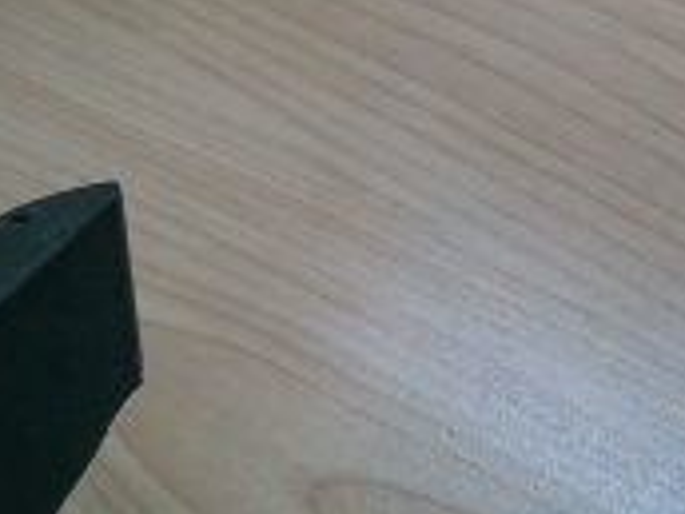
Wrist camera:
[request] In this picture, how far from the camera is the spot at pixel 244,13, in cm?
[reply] 18.8
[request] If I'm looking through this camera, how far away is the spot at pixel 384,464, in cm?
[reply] 13.6
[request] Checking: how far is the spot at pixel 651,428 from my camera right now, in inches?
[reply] 5.1
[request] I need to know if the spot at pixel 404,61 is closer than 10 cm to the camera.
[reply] no
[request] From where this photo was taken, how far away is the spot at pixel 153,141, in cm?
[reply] 17.4
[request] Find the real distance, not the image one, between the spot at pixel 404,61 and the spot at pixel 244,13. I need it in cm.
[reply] 3.9
